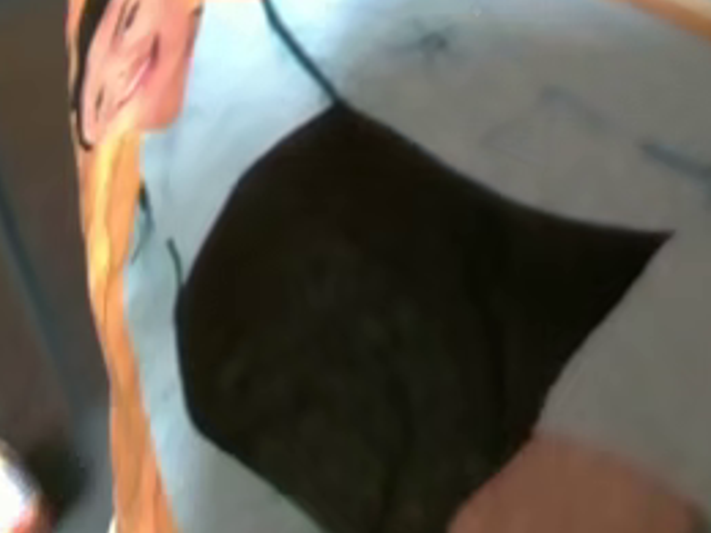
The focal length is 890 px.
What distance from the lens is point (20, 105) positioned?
0.211m

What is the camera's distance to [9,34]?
195 millimetres

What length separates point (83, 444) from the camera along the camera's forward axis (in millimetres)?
361

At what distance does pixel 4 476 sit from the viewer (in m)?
0.306

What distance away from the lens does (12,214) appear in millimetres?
238

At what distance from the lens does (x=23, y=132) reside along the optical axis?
218 mm
